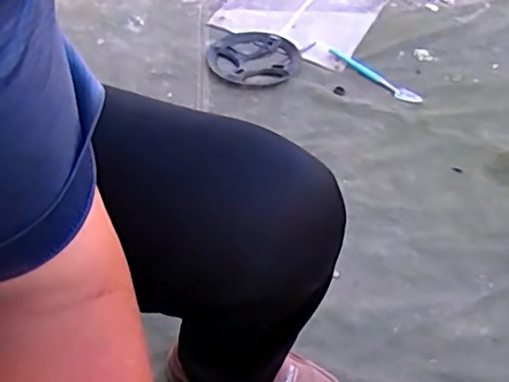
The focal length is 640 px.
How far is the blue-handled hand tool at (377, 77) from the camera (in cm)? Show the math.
Edges: (328, 51), (421, 103)
True size parallel to the image plane ~ 20.3 cm
Size in the image = sqrt((421 - 328)**2 + (103 - 51)**2) = 107 px
Distance = focal length * true size / size in the image = 640 * 20.3 / 107 = 121.4 cm
